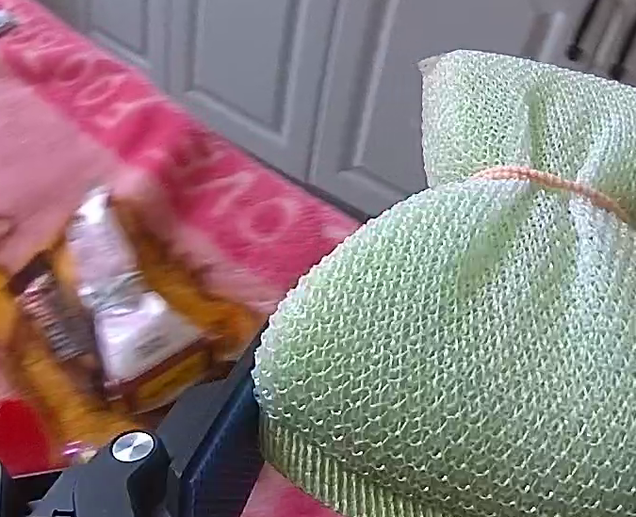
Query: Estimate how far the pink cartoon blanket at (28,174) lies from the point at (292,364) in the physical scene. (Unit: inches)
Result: 14
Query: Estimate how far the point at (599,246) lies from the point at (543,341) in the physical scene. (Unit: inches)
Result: 1
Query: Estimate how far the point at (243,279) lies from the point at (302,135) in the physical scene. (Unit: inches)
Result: 30
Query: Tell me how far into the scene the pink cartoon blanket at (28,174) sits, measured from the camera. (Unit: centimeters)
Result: 36
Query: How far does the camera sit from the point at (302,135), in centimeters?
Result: 105
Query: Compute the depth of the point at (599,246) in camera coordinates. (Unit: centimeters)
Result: 10
